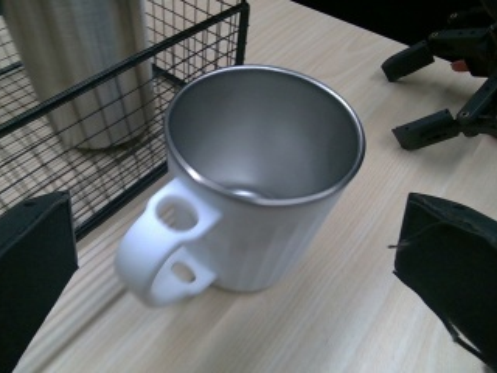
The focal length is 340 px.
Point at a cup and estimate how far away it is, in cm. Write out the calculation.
Pixel: (263, 129)
Edges: (212, 283), (287, 70)
Span in pixels = sqrt((287 - 212)^2 + (283 - 70)^2) = 226 px
True span: about 11.9 cm
Distance from the camera = focal length * true span / span in pixels = 340 * 11.9 / 226 = 17.9 cm
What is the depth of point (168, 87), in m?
0.32
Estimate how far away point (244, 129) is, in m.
0.20
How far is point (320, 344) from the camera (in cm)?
18.7
